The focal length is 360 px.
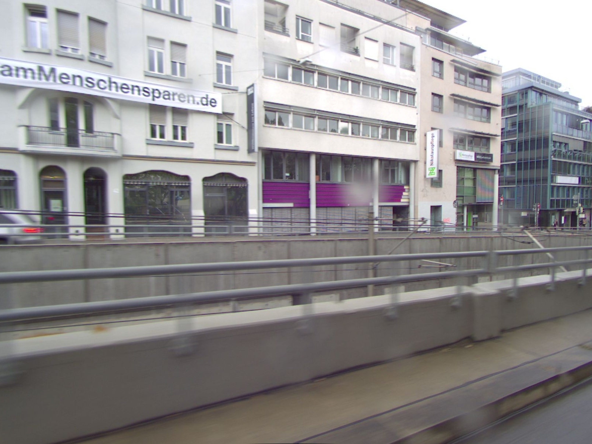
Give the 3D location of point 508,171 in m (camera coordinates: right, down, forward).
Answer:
(29.43, -6.66, 50.47)

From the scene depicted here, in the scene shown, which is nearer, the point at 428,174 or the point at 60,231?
the point at 60,231

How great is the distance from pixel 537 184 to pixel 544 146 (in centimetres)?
468

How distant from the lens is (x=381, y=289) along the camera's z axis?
14664 millimetres

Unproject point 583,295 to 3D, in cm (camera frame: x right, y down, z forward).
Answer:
(462, 114, 586)

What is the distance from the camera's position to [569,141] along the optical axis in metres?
49.8

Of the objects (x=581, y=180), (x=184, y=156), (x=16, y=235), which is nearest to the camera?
(x=16, y=235)

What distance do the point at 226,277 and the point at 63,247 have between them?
4.39 meters

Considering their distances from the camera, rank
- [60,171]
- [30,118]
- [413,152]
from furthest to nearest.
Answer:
[413,152] → [60,171] → [30,118]

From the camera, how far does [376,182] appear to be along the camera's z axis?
31.0 m

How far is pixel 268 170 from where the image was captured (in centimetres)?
3076

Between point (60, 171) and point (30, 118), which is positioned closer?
point (30, 118)

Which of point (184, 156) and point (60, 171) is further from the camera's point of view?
point (184, 156)

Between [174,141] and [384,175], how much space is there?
21.4 meters

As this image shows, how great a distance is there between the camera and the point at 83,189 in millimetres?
20948

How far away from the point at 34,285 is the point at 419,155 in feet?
99.4

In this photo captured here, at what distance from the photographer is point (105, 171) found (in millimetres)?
19081

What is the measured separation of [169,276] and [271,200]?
15.6m

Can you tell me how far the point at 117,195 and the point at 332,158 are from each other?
645 inches

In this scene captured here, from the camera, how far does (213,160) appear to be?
73.2 ft

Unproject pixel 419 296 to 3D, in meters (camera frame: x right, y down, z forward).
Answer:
(5.35, 3.14, 15.85)

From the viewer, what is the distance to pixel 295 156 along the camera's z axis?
2713 centimetres

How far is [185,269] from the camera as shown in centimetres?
1054
